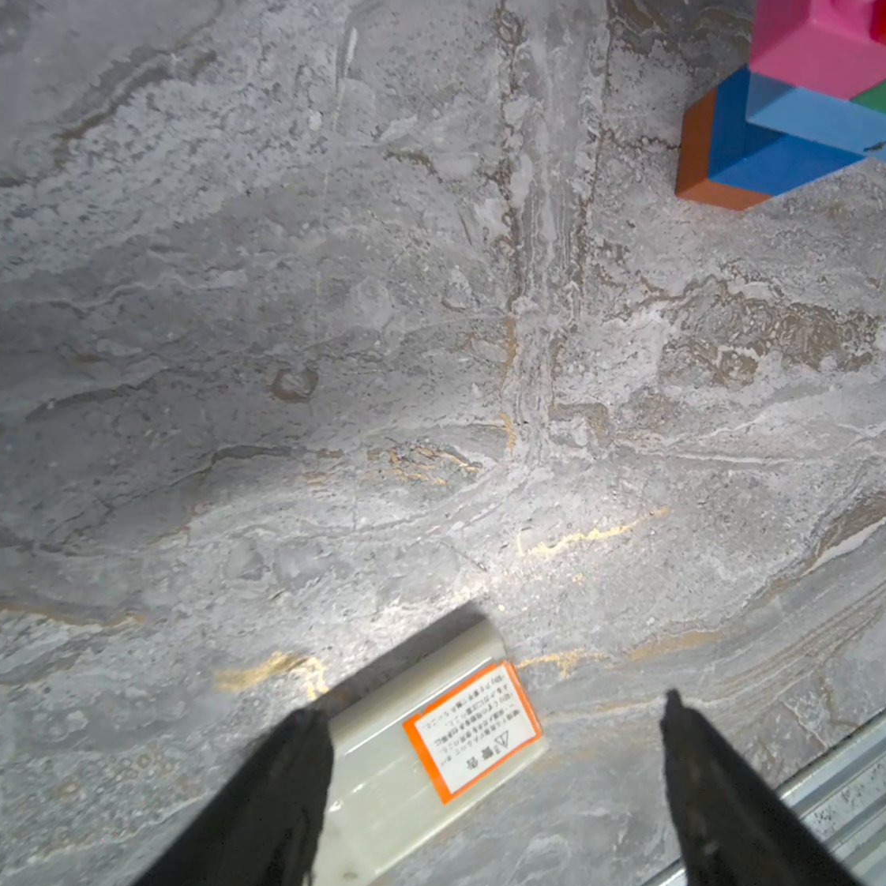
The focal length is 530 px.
[request] vertical offset, wrist-cam image, gripper line to the flat beige box at x=384, y=779
(in inches)
[reply] down 3.4
[request] From the wrist camera view, how far is the narrow orange-and-blue stem at x=760, y=147 from the fingertips, in inches? Just the number.
[reply] 6.9
[request] Project the fingertip-to-flat beige box at x=384, y=779 vector onto the approach axis: how long is it, in inches? Just the number.
[reply] 1.9
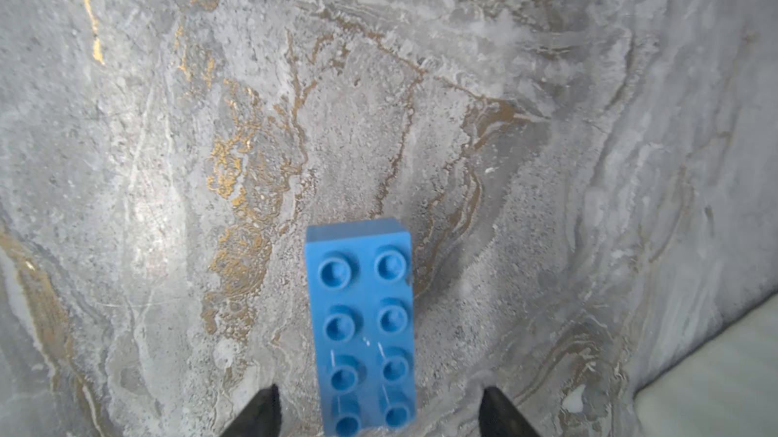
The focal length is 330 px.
[request] vertical offset, wrist-cam image, gripper line to the blue building block at x=363, y=326
(in inches)
[reply] up 0.6
[request] Project the fingertip-to-blue building block at x=363, y=326 vector onto the approach axis: how long is it, in inches? Just the number.
[reply] 0.6
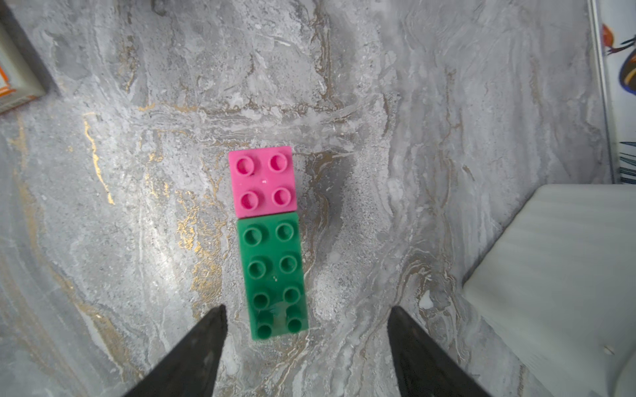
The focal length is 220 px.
[request] vertical offset, wrist-cam image, gripper line to the pink brick at x=263, y=181
(in inches)
[reply] up 1.7
[request] Project the fingertip-to-pink brick at x=263, y=181 vector onto the approach axis: how long is it, in inches? Just the number.
[reply] 1.6
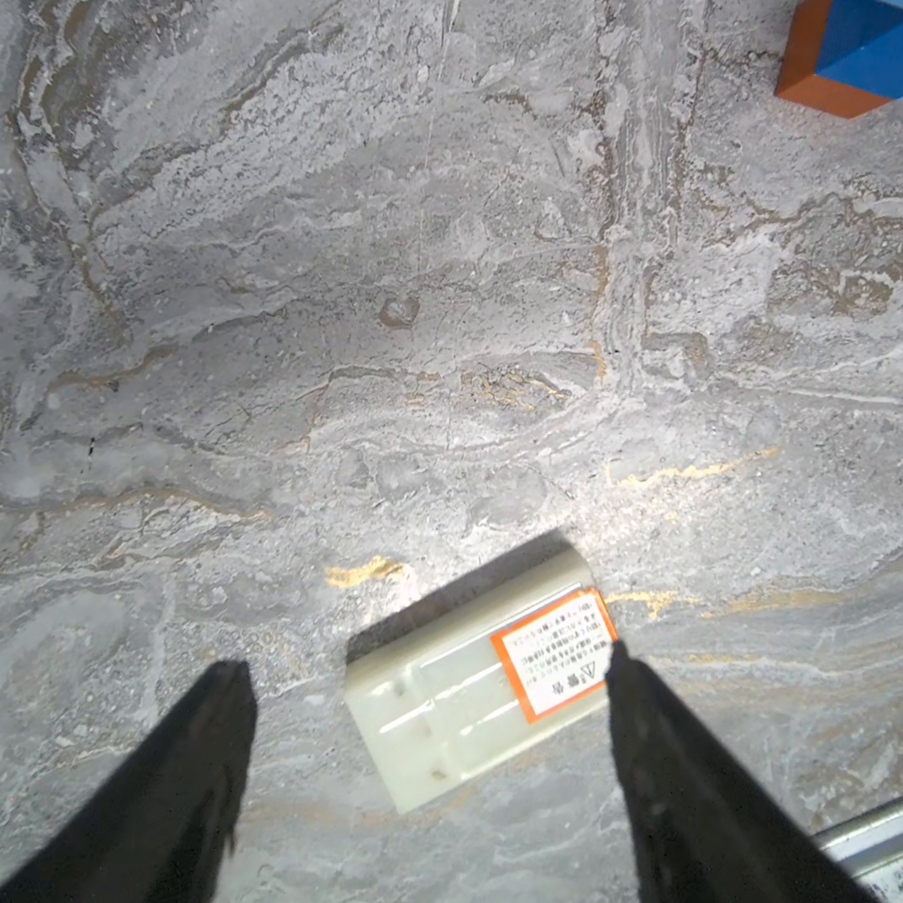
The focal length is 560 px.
[request] vertical offset, wrist-cam image, gripper line to the beige box at x=440, y=721
(in inches)
[reply] down 4.0
[request] Project the fingertip-to-beige box at x=440, y=721 vector onto the approach axis: how long is it, in inches? Just the number.
[reply] 2.5
